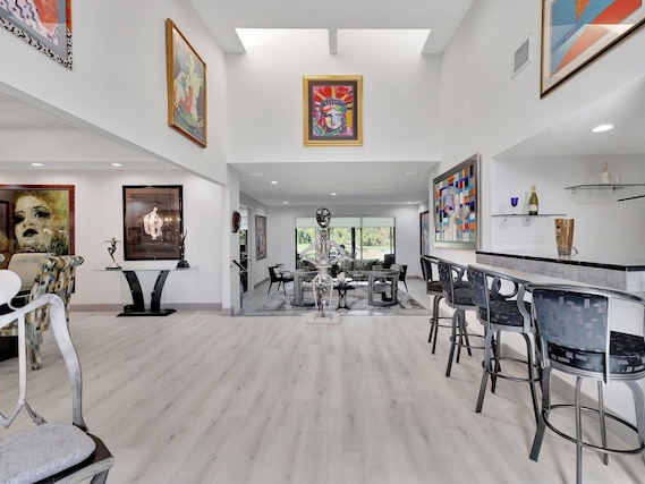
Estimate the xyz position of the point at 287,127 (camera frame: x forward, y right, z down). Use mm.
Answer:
(5068, -558, -1857)

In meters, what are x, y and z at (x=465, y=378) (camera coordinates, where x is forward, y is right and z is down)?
(2.83, 1.33, 1.26)

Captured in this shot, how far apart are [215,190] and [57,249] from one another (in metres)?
2.97

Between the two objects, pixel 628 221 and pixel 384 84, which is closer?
pixel 628 221

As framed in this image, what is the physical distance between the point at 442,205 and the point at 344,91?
95.8 inches

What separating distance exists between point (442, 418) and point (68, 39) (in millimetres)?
3640

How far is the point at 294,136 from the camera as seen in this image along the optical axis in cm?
506

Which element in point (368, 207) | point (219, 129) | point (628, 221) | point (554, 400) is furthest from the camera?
point (368, 207)

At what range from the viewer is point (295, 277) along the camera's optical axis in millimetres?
6452

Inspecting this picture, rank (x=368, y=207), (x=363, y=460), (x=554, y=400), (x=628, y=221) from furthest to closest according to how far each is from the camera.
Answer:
(x=368, y=207) > (x=628, y=221) > (x=554, y=400) > (x=363, y=460)

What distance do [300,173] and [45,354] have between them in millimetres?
4395

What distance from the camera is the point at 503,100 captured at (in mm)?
3039

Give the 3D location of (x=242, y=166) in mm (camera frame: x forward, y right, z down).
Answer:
(5307, -1345, -1282)

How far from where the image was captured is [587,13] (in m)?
1.97

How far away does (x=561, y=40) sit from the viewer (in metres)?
2.21

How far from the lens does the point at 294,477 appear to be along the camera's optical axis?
1.72m

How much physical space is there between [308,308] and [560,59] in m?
5.09

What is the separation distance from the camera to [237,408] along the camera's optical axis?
2.44 meters

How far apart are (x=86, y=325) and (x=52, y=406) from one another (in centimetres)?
280

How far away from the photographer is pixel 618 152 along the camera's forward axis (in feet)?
9.57

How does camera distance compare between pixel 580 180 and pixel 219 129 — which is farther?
pixel 219 129

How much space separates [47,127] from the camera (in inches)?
160
